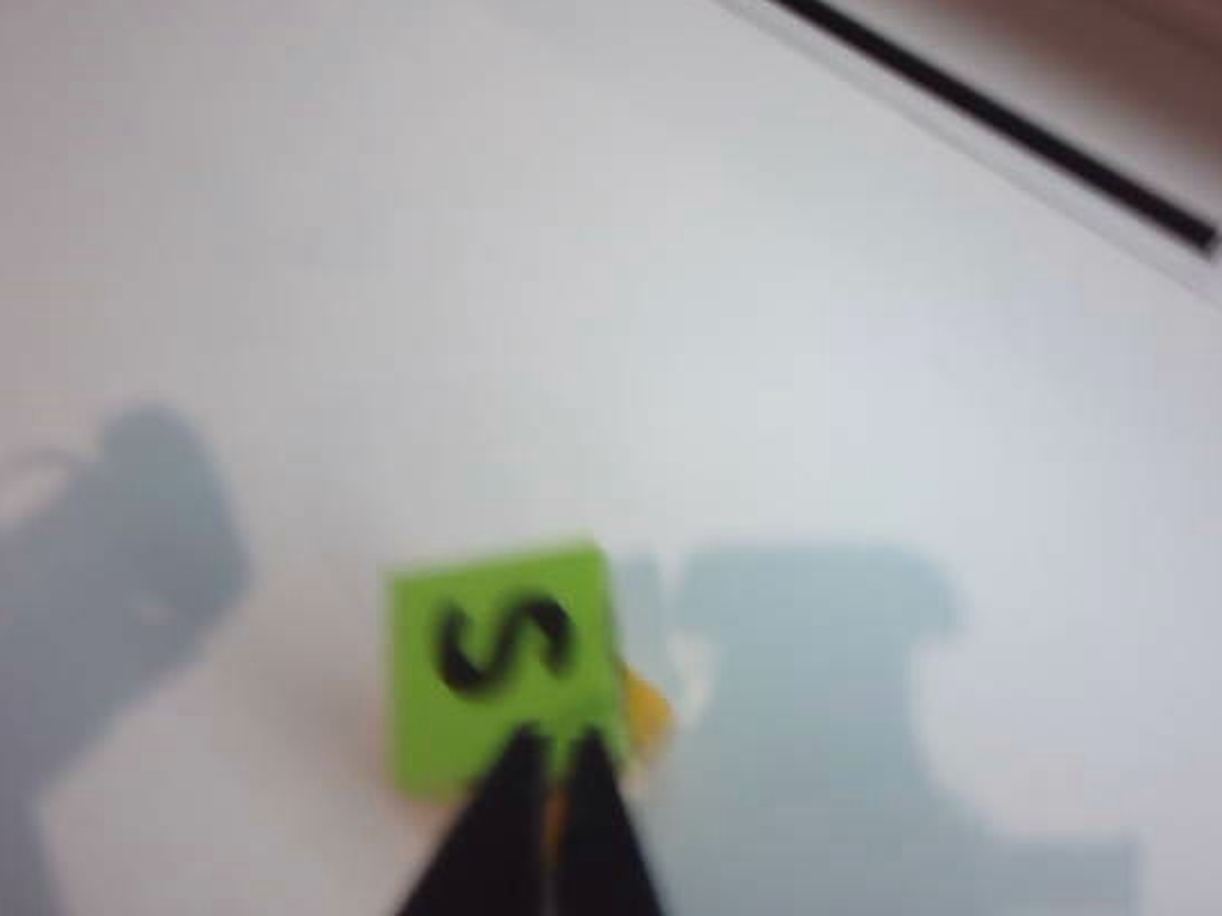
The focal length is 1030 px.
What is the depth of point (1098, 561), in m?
0.34
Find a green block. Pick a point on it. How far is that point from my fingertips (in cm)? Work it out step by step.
Where the fingertips would meet: pixel (565, 770), depth ≈ 9.6 cm
Green block: pixel (504, 645), depth ≈ 23.5 cm
Forward = object depth - fingertip depth = 23.5 - 9.6 = 13.9 cm
Right of the fingertips ≈ -2.7 cm
Down from the fingertips ≈ 2.6 cm
Distance = sqrt(forward^2 + right^2 + down^2) = sqrt(13.9^2 + (-2.7)^2 + 2.6^2) = 14.4 cm
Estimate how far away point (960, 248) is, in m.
0.39
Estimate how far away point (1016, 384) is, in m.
0.36
